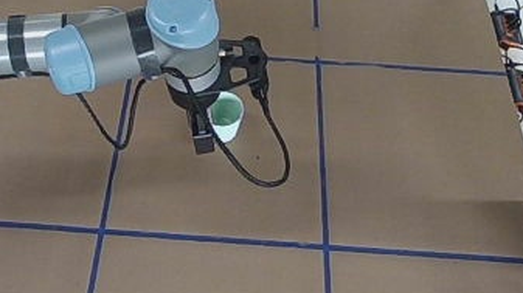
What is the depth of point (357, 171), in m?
1.092
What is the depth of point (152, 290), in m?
0.965
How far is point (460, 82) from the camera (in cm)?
121.0
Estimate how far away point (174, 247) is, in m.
1.007
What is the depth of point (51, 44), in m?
0.622
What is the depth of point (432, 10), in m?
1.324
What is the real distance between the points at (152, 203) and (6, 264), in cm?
26.9
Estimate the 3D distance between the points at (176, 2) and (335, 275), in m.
0.611
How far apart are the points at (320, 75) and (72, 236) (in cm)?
59.4
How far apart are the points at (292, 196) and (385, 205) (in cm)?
17.1
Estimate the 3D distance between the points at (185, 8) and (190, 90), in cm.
14.5
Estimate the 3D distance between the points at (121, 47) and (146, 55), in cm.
2.8
